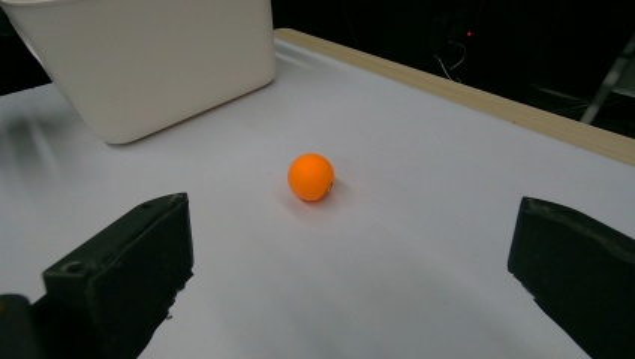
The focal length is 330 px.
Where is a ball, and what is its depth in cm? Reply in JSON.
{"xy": [312, 177], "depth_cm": 26.1}
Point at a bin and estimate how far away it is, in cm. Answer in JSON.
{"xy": [165, 60], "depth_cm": 33.6}
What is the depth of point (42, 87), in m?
0.48
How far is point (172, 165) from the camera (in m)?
0.33
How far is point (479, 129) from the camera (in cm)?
35.7
